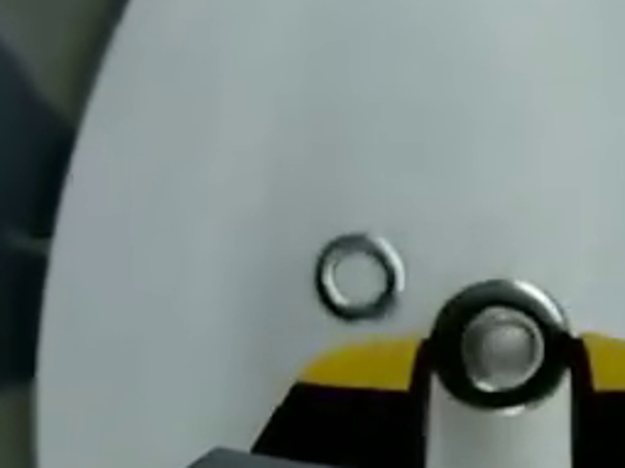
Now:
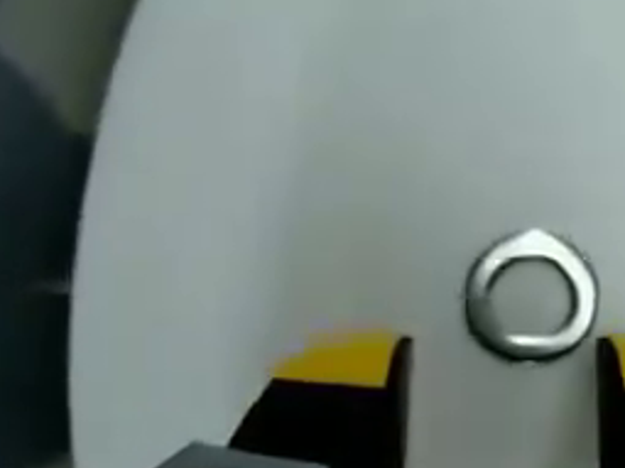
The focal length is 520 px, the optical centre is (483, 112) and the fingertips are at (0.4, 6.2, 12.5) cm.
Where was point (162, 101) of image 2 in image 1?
[135, 106]
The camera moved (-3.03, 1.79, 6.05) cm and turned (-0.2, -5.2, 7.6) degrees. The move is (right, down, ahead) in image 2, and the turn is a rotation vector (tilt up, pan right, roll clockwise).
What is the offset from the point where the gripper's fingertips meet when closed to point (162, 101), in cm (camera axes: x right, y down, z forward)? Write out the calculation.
In image 1: (135, 106)
Lens distortion: too large to triangulate
Depth by eye ≈ 15.0 cm
Right of the camera ≈ -10.7 cm
Down from the camera ≈ -0.3 cm
From the fingertips = (right, down, depth) - fingertips = (-10.7, -0.3, 15.0) - (0.4, 6.2, 12.5) = (-11.1, -6.5, 2.5) cm
Would closing now pinch that exact spot? no
